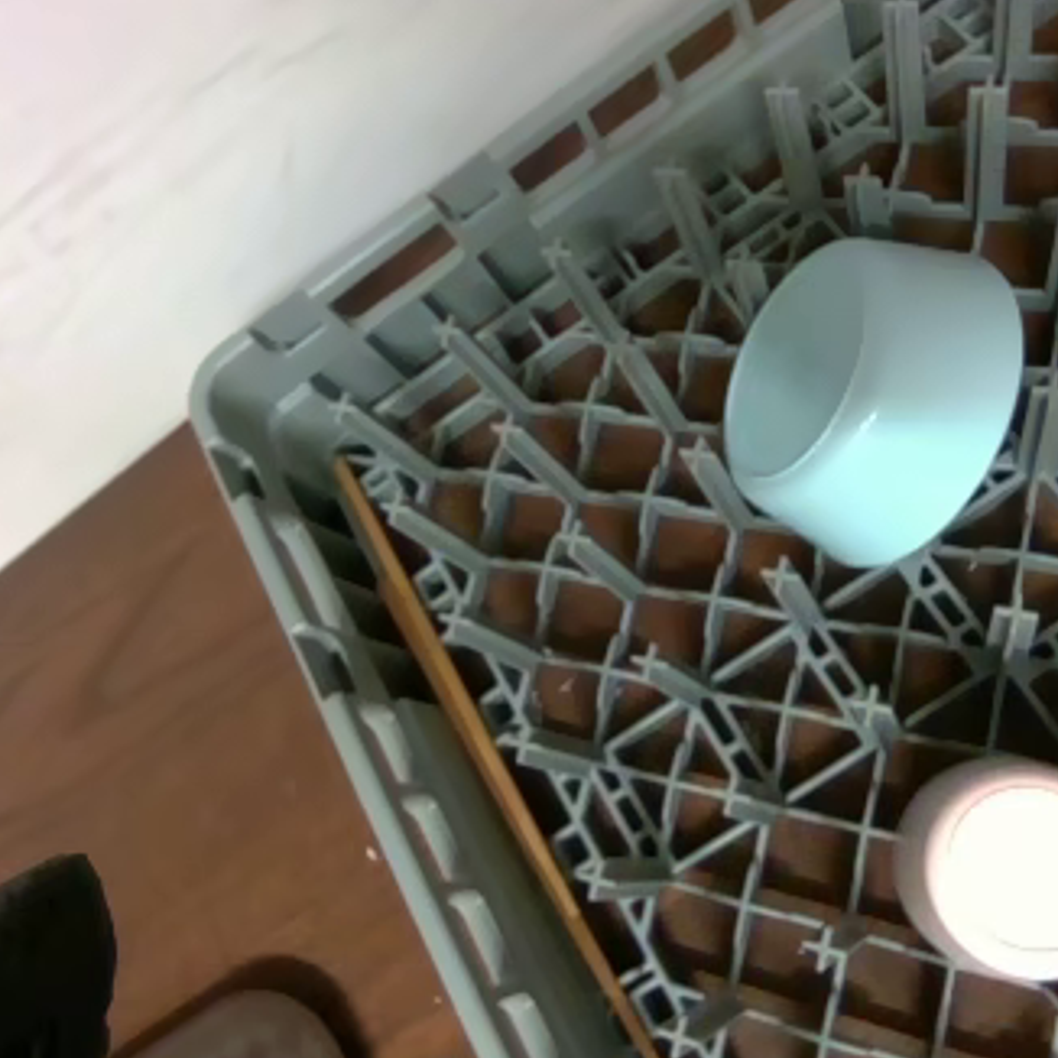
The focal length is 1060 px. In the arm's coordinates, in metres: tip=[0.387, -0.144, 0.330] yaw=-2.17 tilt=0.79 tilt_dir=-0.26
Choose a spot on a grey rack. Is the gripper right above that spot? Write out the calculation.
Grey rack: pixel (984, 111)
Where the gripper would land: (882, 907)
Gap right in the picture ~ 0.061 m
Gap up in the picture ~ 0.276 m
Picture right, in the arm's axes = (cos(yaw), sin(yaw)) = (cos(-2.17), sin(-2.17)) = (-0.564, -0.826)
Picture up, in the arm's axes = (-sin(yaw), cos(yaw)) = (0.826, -0.564)
Move = gap right * picture right + gap up * picture up = 0.061 * (-0.564, -0.826) + 0.276 * (0.826, -0.564) = (0.194, -0.206) m
New position = tip + move = (0.387, -0.144) + (0.194, -0.206) = (0.581, -0.350) m
Distance to move = sqrt(0.194**2 + (-0.206)**2) = 0.283 m
Lined up (within 0.02 m)? 0.283 >= 0.02, so no
